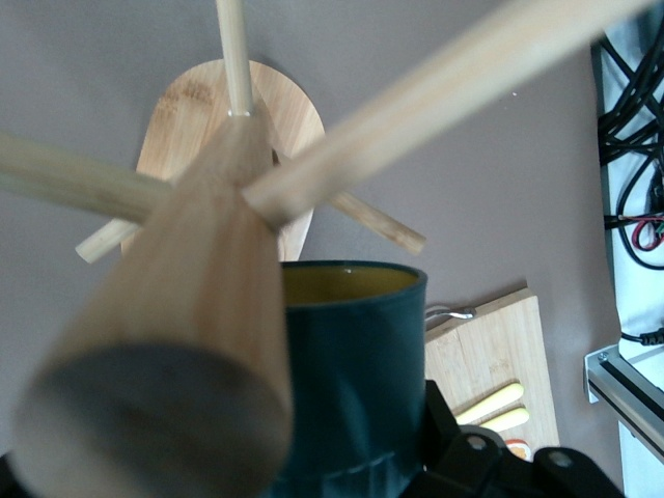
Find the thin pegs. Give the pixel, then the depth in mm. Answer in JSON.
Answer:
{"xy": [446, 93], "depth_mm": 72}

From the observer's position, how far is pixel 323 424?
9.9cm

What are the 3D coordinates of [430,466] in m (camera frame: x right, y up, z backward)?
(0.022, -0.049, -0.091)

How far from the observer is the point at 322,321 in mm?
95

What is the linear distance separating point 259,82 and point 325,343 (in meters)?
0.24

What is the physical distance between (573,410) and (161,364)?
0.56 meters

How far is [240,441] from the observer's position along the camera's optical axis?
0.07 m

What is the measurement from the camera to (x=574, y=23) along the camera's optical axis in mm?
64

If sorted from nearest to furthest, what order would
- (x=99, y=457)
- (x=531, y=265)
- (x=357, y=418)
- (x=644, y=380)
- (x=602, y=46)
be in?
(x=99, y=457) < (x=357, y=418) < (x=602, y=46) < (x=531, y=265) < (x=644, y=380)

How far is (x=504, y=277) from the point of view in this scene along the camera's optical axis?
38.9cm

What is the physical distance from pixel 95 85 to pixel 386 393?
286 mm

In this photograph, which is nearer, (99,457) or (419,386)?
(99,457)

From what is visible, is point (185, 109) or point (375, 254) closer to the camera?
point (185, 109)

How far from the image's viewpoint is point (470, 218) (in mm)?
358

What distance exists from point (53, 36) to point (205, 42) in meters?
0.10

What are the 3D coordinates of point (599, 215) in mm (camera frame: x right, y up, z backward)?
(248, 36, -375)

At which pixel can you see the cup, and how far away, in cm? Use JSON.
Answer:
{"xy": [353, 385], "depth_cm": 9.9}

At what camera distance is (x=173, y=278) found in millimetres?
69

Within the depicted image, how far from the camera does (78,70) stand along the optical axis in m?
0.27
